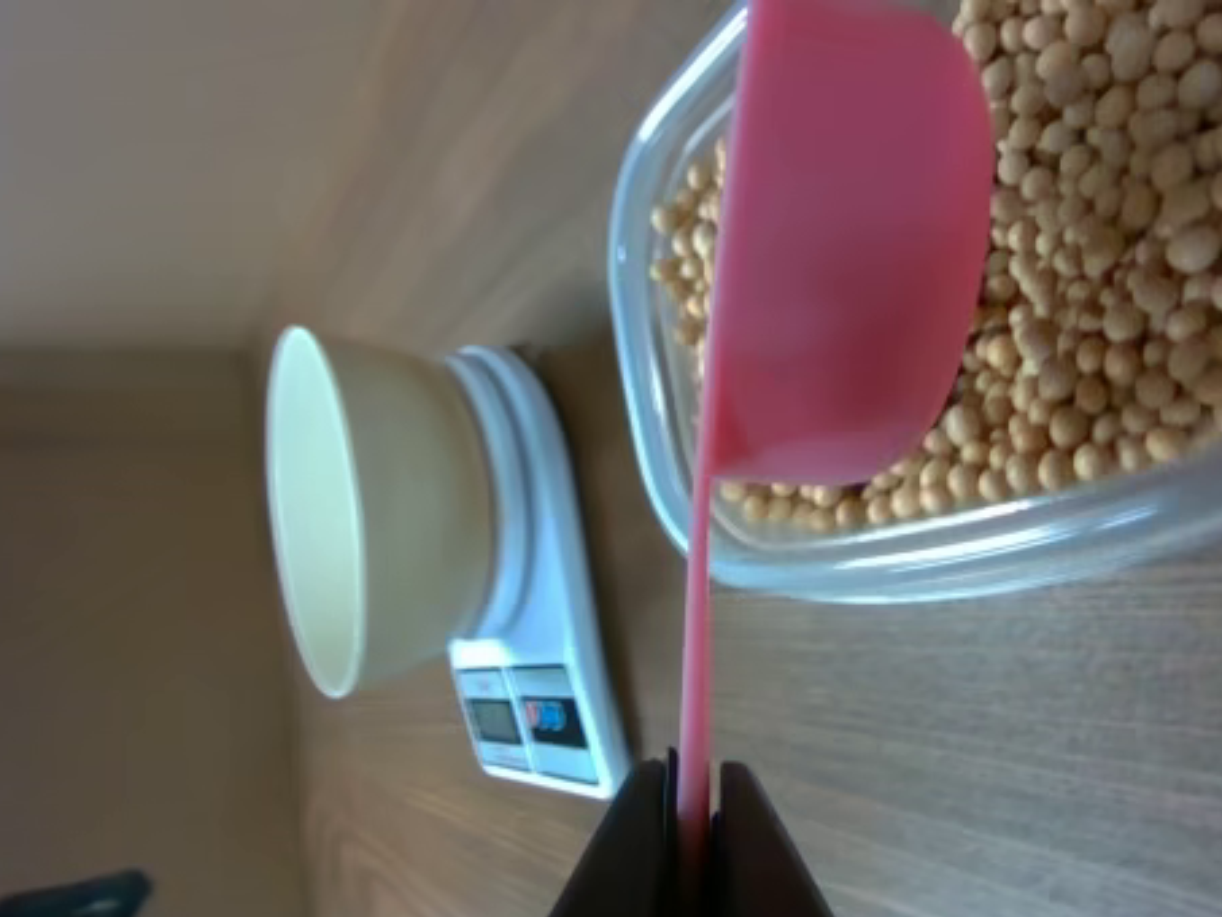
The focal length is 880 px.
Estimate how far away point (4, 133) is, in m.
0.618
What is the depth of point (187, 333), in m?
1.037
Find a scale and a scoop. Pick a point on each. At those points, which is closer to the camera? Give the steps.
Scale: pixel (527, 662), depth ≈ 41.0 cm
Scoop: pixel (856, 192), depth ≈ 10.7 cm
Comparison: 10.7 < 41.0
Answer: scoop
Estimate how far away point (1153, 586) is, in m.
0.188
